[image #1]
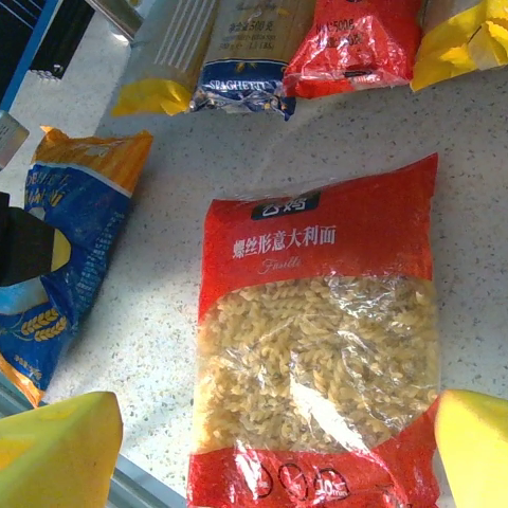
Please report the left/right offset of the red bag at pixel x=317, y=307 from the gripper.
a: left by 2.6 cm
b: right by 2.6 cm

b

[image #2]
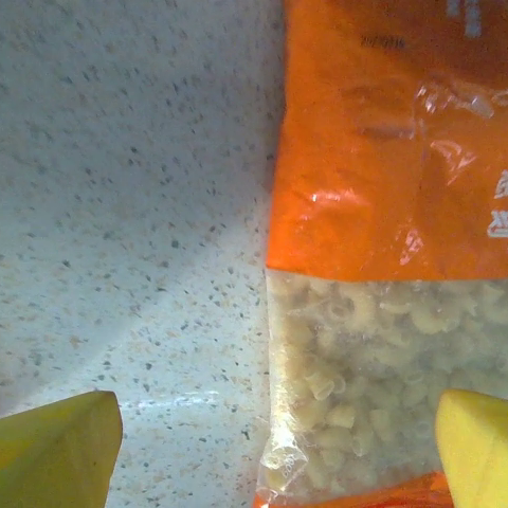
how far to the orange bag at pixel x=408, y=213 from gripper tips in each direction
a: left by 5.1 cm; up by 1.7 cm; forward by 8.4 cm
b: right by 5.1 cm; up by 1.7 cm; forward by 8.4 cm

b

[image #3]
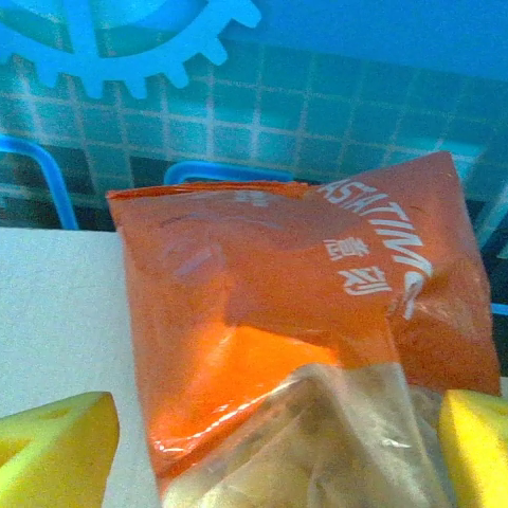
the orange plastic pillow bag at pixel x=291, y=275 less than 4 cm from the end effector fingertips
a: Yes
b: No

b

